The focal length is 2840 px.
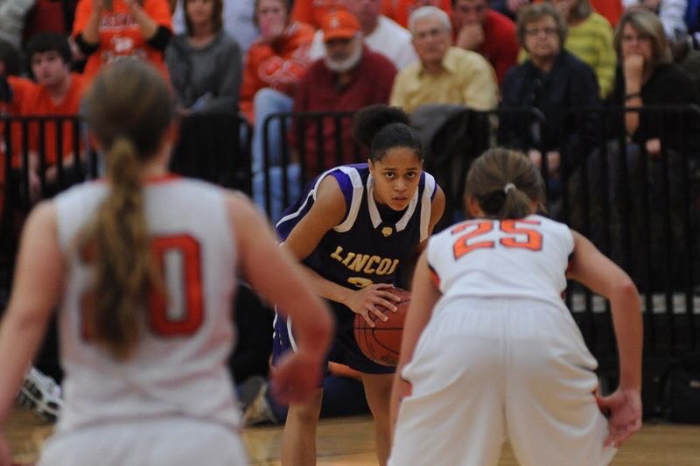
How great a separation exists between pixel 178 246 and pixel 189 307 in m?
0.13

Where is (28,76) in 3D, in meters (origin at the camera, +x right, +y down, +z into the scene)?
(-2.49, -1.21, 22.00)

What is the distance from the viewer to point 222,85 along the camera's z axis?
65.8ft

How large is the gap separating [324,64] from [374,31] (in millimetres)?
1303

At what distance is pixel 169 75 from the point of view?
20172 millimetres

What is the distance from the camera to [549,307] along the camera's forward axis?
828cm

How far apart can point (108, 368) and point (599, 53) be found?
13.3 metres

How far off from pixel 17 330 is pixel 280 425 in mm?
11404

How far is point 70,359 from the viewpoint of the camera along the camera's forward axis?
607 centimetres

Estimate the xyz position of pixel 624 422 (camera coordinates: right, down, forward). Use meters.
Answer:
(0.82, 0.57, 8.52)

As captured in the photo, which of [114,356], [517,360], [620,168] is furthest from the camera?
[620,168]

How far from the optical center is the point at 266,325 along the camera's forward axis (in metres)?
18.4

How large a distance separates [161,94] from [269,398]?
11330 millimetres

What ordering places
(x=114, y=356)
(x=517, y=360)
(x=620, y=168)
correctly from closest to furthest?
(x=114, y=356) → (x=517, y=360) → (x=620, y=168)

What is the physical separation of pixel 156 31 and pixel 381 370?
7853mm

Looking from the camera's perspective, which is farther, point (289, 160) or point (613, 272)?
point (289, 160)

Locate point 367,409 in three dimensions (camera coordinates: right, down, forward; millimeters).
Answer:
(108, 1119, 18031)

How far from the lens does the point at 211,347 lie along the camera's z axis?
6137mm

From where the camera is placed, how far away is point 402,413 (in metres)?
8.47

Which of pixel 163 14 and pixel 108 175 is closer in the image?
pixel 108 175

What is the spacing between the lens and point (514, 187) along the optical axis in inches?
344

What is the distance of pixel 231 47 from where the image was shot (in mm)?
20078

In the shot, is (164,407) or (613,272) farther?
(613,272)
